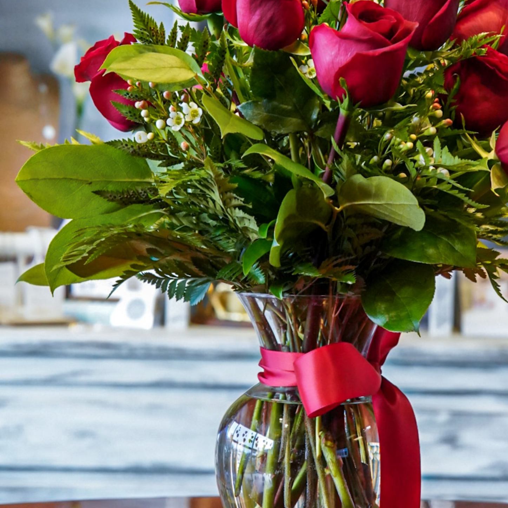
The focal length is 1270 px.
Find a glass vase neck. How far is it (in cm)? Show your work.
Location: (309, 321)
Edge pixels: (248, 314), (376, 327)
Apparent span = sqrt((376 - 248)^2 + (327 - 314)^2) = 129 px
Actual span ≈ 10.0 cm
Depth = focal length * actual span / apparent span = 1270 * 10.0 / 129 = 98.4 cm
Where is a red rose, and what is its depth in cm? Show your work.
Location: (362, 53)
Edge pixels: (326, 93), (397, 13)
Apparent span = sqrt((397 - 326)^2 + (93 - 13)^2) = 107 px
Actual span ≈ 7.5 cm
Depth = focal length * actual span / apparent span = 1270 * 7.5 / 107 = 89.0 cm
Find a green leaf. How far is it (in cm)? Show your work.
Location: (81, 178)
Edge pixels: (17, 183), (151, 172)
Apparent span = sqrt((151 - 17)^2 + (183 - 172)^2) = 134 px
Actual span ≈ 10.1 cm
Depth = focal length * actual span / apparent span = 1270 * 10.1 / 134 = 95.7 cm
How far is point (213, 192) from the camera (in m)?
0.92
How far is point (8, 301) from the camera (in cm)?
188.6
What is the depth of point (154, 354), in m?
1.76
